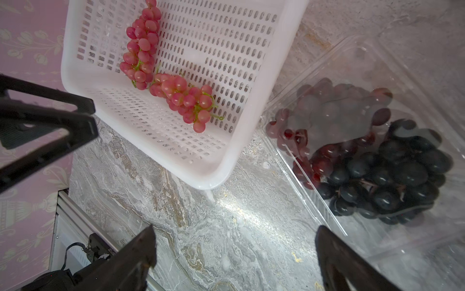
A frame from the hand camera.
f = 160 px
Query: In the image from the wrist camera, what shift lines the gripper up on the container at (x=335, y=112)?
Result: 94 millimetres to the right; 44 millimetres up
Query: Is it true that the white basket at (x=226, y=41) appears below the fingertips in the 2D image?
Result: no
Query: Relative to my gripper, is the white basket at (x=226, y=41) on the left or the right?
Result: left
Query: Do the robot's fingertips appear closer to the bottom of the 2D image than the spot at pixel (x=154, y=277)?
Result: no
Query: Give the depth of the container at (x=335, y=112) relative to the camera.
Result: 151 millimetres
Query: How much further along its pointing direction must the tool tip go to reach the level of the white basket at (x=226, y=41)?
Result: 236 millimetres
